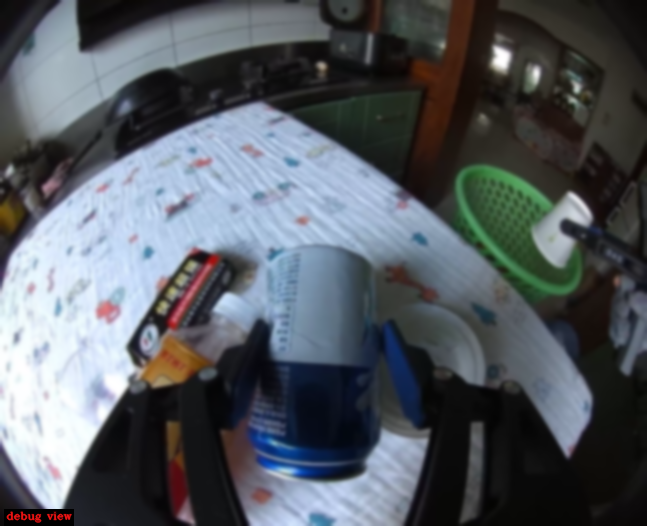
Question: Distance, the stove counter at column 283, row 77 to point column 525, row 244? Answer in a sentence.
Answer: The direct distance between the stove counter at column 283, row 77 and point column 525, row 244 works out to 86.0 centimeters.

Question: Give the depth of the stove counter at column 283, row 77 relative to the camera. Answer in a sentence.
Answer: The stove counter at column 283, row 77 sits 67.1 centimeters from the camera.

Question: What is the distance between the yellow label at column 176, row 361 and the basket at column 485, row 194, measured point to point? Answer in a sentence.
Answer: The distance from the yellow label at column 176, row 361 to the basket at column 485, row 194 is 52.2 centimeters.

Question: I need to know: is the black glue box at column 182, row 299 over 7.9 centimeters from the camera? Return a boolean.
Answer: true

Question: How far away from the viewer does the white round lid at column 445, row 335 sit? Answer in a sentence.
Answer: From where the picture was taken, the white round lid at column 445, row 335 is about 16.8 centimeters away.

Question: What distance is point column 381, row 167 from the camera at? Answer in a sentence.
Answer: Measured from the camera, point column 381, row 167 is 100.7 centimeters away.

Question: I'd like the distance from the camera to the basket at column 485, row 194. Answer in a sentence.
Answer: As far as I can tell, the basket at column 485, row 194 is 40.3 centimeters from the camera.

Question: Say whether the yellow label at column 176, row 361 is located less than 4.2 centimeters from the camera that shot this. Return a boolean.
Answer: false

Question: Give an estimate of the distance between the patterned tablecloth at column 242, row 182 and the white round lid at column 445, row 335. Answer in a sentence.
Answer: The actual distance between the patterned tablecloth at column 242, row 182 and the white round lid at column 445, row 335 is close to 27.1 centimeters.

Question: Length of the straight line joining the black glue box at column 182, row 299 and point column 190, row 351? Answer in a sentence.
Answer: Measured point to point, the black glue box at column 182, row 299 and point column 190, row 351 are 7.7 centimeters apart.

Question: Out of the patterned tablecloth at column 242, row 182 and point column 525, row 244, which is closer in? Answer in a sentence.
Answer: Comparing the patterned tablecloth at column 242, row 182 with point column 525, row 244, the nearer to the camera is the patterned tablecloth at column 242, row 182.

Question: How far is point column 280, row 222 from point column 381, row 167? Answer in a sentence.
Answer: A straight line from point column 280, row 222 to point column 381, row 167 would be 89.4 centimeters long.

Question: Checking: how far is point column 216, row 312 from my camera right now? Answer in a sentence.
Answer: Looking through the camera, point column 216, row 312 is about 13.6 centimeters away.

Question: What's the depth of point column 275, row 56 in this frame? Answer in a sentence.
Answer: Measured from the camera, point column 275, row 56 is 80.9 centimeters away.

